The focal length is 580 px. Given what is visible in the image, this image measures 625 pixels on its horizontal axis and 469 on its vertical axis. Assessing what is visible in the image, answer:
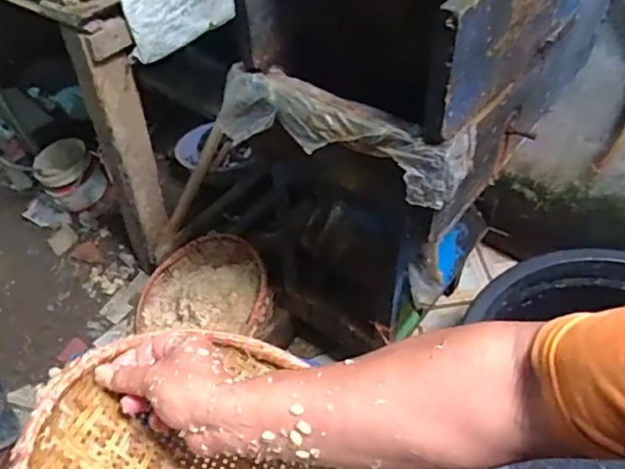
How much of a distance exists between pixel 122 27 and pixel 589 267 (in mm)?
1164

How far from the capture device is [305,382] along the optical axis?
1.397 ft

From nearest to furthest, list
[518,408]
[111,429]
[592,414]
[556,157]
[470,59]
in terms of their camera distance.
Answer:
[592,414] → [518,408] → [111,429] → [470,59] → [556,157]

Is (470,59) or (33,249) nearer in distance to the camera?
(470,59)

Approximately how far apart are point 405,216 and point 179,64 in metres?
1.39

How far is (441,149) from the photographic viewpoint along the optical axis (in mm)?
795

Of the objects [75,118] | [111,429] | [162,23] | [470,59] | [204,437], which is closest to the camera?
[204,437]

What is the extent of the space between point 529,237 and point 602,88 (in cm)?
43.5

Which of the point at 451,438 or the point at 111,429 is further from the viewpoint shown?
the point at 111,429

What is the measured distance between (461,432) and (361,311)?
0.96 metres

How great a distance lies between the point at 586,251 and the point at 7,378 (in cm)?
147.0

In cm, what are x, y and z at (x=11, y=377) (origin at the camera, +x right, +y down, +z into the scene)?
(-79.3, 37.6, 144.2)

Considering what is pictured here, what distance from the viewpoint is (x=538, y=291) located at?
142.7 cm

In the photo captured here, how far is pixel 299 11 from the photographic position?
0.90 meters

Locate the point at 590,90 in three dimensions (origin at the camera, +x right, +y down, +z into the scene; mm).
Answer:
(569, -293, 1269)

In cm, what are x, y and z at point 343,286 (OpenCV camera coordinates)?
(6.9, 12.5, 135.7)

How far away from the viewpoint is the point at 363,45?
3.024ft

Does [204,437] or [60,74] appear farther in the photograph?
[60,74]

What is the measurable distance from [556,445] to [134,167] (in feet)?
3.93

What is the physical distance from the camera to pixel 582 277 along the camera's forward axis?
55.75 inches

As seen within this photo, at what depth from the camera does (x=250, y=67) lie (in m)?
0.94

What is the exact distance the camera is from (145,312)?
1.53 m

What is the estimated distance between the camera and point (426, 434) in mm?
393
